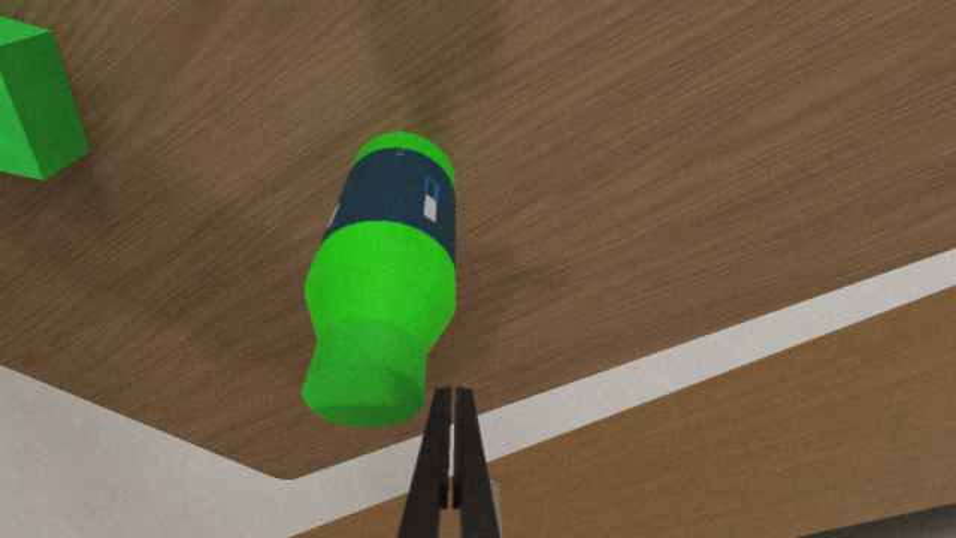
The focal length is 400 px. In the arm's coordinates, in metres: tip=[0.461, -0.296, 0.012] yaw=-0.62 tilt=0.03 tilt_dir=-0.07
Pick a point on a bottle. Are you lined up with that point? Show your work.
Bottle: at (383, 283)
Going straight down, the gripper lands at: (453, 202)
Error right in the image ≈ -0.019 m
Error up in the image ≈ 0.028 m (as if seen from straight overhead; perspective puts the point's pixel below the landing spot)
Image right, in the arm's axes = (cos(yaw), sin(yaw)) = (cos(-0.62), sin(-0.62)) = (0.814, -0.581)
Image up, in the arm's axes = (-sin(yaw), cos(yaw)) = (0.581, 0.814)
Move = error right × image right + error up × image up = -0.019 × (0.814, -0.581) + 0.028 × (0.581, 0.814) = (0.001, 0.034) m
New position = tip + move = (0.461, -0.296) + (0.001, 0.034) = (0.462, -0.262) m
Distance to move = √(0.001² + 0.034²) = 0.034 m
Lined up (within 0.02 m)? 0.034 ≥ 0.02, so no
